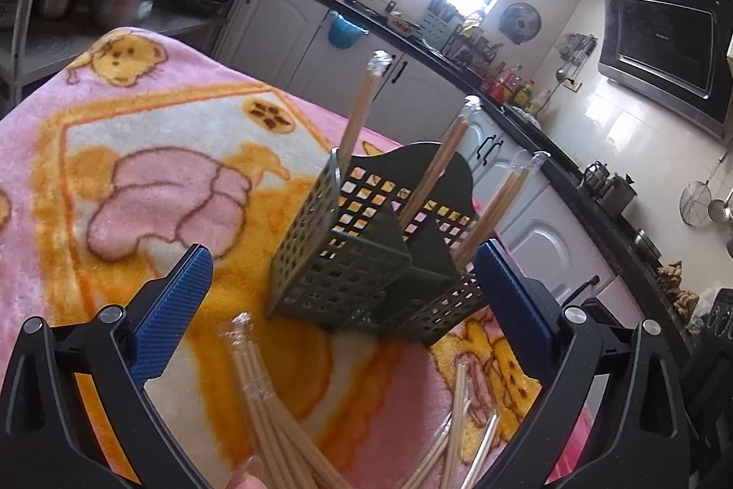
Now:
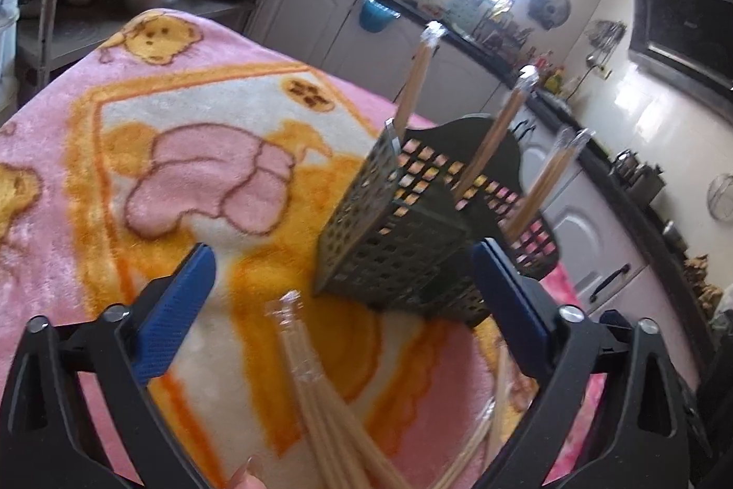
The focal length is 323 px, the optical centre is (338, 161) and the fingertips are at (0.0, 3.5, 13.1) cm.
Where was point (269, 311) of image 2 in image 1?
[222, 332]
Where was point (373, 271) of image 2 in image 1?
[321, 294]
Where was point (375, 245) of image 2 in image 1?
[320, 271]
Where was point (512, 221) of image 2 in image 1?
[464, 243]
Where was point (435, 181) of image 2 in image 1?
[383, 207]
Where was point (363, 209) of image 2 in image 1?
[307, 236]
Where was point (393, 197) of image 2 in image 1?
[333, 226]
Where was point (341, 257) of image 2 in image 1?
[289, 281]
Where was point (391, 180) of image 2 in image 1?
[331, 210]
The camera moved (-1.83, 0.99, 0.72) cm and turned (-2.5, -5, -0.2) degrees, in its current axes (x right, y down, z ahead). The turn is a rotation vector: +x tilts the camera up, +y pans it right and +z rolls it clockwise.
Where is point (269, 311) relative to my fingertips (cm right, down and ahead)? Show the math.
Same point in image 1: (222, 332)
Lens distortion: too large to triangulate
Depth by eye ≈ 19.7 cm
Right of the camera ≈ -4.7 cm
Down from the camera ≈ 10.1 cm
From the fingertips = (right, down, depth) - fingertips = (-4.7, 10.1, 19.7) - (0.0, 3.5, 13.1) = (-4.7, 6.6, 6.6) cm
Between the fingers? no
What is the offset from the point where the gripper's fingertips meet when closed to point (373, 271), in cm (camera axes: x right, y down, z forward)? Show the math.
Same point in image 1: (321, 294)
Lens distortion: too large to triangulate
Depth by eye ≈ 21.5 cm
Right of the camera ≈ 2.4 cm
Down from the camera ≈ 7.6 cm
From the fingertips = (right, down, depth) - fingertips = (2.4, 7.6, 21.5) - (0.0, 3.5, 13.1) = (2.4, 4.1, 8.4) cm
Between the fingers? no
